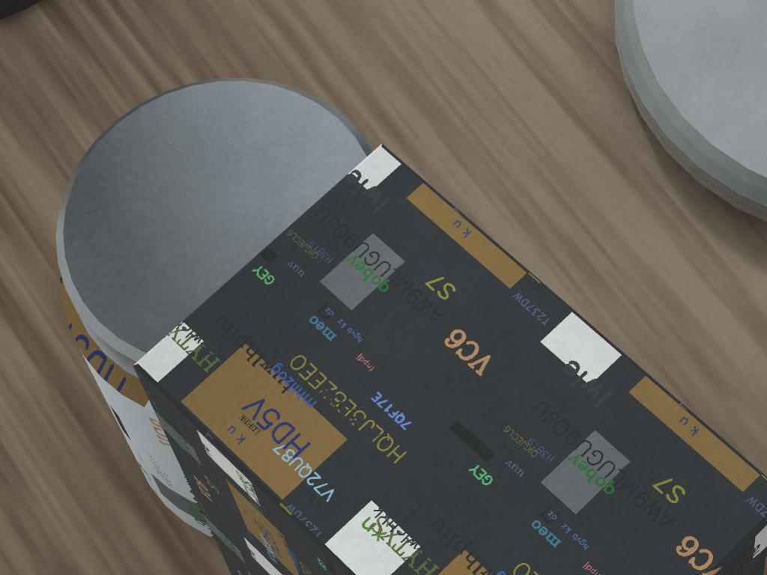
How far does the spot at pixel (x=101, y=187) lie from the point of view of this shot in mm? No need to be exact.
Roughly 523mm

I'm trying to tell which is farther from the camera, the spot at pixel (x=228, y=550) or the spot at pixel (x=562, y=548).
The spot at pixel (x=228, y=550)

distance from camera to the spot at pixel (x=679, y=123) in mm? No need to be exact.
Roughly 617mm

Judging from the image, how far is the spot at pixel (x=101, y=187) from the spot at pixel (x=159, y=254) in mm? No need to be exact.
Roughly 21mm

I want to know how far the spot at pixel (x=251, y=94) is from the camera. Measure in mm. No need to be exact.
Roughly 529mm

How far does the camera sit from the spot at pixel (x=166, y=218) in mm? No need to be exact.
Roughly 518mm

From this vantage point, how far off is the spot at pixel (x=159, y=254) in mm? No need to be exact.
Roughly 514mm

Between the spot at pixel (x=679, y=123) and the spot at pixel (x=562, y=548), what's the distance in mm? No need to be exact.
Roughly 230mm

